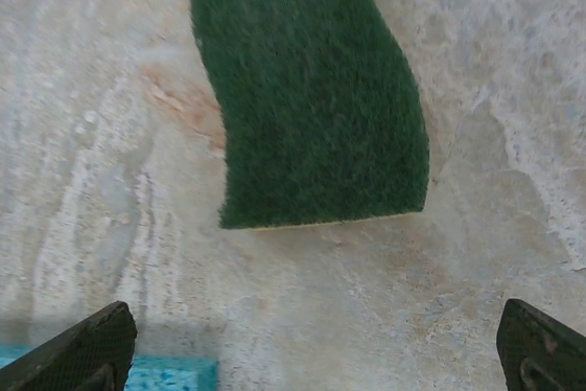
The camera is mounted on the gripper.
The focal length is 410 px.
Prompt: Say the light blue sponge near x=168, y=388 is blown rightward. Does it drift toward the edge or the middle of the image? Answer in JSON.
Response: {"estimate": "the middle"}

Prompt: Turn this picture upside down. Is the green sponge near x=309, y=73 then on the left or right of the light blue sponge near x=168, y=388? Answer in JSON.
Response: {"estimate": "left"}

